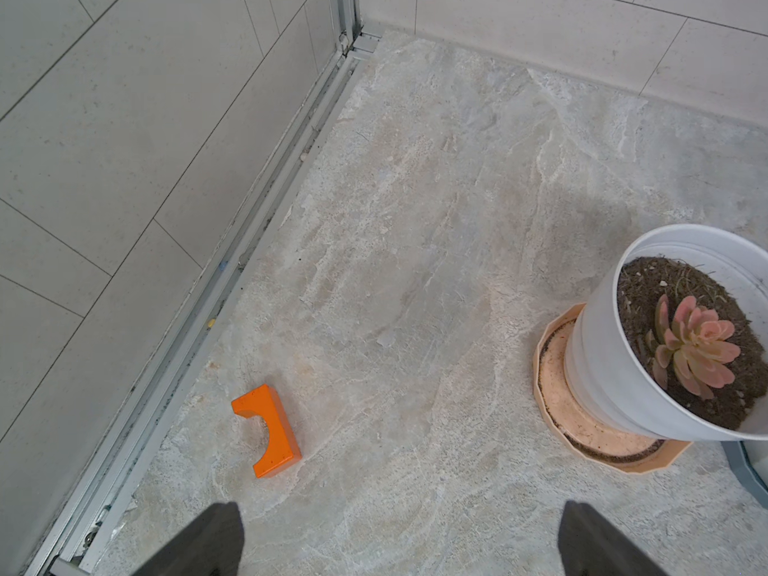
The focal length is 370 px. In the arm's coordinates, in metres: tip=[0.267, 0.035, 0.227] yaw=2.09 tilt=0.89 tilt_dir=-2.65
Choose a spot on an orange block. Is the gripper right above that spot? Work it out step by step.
Orange block: pixel (258, 403)
Where the gripper would land: (394, 492)
Error right in the image ≈ -0.106 m
Error up in the image ≈ 0.059 m
Image right, in the arm's axes = (cos(yaw), sin(yaw)) = (cos(2.09), sin(2.09)) = (-0.496, 0.868)
Image up, in the arm's axes = (-sin(yaw), cos(yaw)) = (-0.868, -0.496)
Move = error right · image right + error up · image up = -0.106 · (-0.496, 0.868) + 0.059 · (-0.868, -0.496) = (0.001, -0.121) m
Goal = tip + move = (0.267, 0.035) + (0.001, -0.121) = (0.268, -0.086) m
Distance to move = √(0.001² + (-0.121)²) = 0.121 m
Lined up (within 0.02 m)? 0.121 ≥ 0.02, so no
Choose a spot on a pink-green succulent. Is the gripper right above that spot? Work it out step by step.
Pink-green succulent: pixel (688, 345)
Where the gripper would land: (394, 492)
Error right in the image ≈ 0.191 m
Error up in the image ≈ 0.082 m
Image right, in the arm's axes = (cos(yaw), sin(yaw)) = (cos(2.09), sin(2.09)) = (-0.496, 0.868)
Image up, in the arm's axes = (-sin(yaw), cos(yaw)) = (-0.868, -0.496)
Move = error right · image right + error up · image up = 0.191 · (-0.496, 0.868) + 0.082 · (-0.868, -0.496) = (-0.166, 0.125) m
Goal = tip + move = (0.267, 0.035) + (-0.166, 0.125) = (0.101, 0.160) m
Distance to move = √((-0.166)² + 0.125²) = 0.208 m
Lined up (within 0.02 m)? 0.208 ≥ 0.02, so no
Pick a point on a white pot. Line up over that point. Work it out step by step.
White pot: pixel (613, 387)
Where the gripper would land: (394, 492)
Error right in the image ≈ 0.140 m
Error up in the image ≈ 0.058 m
Image right, in the arm's axes = (cos(yaw), sin(yaw)) = (cos(2.09), sin(2.09)) = (-0.496, 0.868)
Image up, in the arm's axes = (-sin(yaw), cos(yaw)) = (-0.868, -0.496)
Move = error right · image right + error up · image up = 0.140 · (-0.496, 0.868) + 0.058 · (-0.868, -0.496) = (-0.120, 0.093) m
Goal = tip + move = (0.267, 0.035) + (-0.120, 0.093) = (0.147, 0.128) m
Distance to move = √((-0.120)² + 0.093²) = 0.152 m
Lined up to begin with (within 0.02 m)? 0.152 ≥ 0.02, so no
